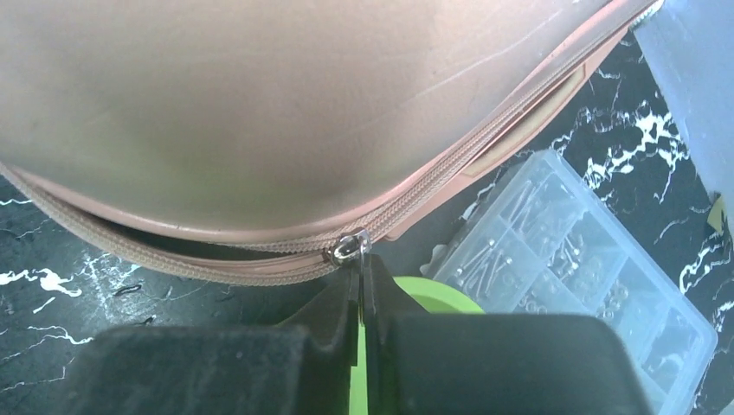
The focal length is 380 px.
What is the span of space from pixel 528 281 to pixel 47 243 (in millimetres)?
281

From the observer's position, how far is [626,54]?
0.35m

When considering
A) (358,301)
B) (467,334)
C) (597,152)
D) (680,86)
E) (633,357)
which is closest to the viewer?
(467,334)

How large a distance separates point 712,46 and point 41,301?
20.59 inches

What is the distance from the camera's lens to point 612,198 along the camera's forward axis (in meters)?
0.33

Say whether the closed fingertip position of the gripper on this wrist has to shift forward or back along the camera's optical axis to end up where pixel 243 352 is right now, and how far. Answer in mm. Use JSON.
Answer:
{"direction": "back", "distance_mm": 117}

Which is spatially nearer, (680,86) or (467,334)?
(467,334)

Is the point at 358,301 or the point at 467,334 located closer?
the point at 467,334

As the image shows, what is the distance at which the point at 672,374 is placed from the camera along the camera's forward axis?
10.52 inches

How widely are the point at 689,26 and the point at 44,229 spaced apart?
1.663 ft

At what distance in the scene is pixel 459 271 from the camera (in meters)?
0.23

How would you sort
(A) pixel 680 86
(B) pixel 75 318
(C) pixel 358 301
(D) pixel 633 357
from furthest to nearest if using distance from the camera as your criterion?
(A) pixel 680 86, (D) pixel 633 357, (B) pixel 75 318, (C) pixel 358 301

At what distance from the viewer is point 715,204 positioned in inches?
14.13

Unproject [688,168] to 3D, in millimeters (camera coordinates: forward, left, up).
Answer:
(357, -309, 42)

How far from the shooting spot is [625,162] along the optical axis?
13.15 inches

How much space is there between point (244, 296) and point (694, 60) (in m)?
0.43

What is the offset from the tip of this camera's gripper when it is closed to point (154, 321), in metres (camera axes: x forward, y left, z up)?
(0.063, 0.120, -0.044)

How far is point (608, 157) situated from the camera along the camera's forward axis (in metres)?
0.33

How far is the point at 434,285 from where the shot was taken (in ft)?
0.59

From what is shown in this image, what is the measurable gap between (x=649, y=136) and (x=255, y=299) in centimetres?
37.4

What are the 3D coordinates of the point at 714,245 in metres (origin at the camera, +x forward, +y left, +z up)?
(0.356, -0.332, -0.032)

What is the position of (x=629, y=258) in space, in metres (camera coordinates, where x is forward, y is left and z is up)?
(0.265, -0.187, -0.033)

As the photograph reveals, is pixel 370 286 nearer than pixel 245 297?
Yes

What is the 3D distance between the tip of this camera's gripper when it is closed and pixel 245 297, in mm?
112

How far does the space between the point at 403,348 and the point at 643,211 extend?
392 millimetres

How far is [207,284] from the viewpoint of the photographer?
0.729 feet

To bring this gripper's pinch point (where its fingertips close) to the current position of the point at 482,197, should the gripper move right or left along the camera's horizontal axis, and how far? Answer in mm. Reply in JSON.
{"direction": "right", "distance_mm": 89}
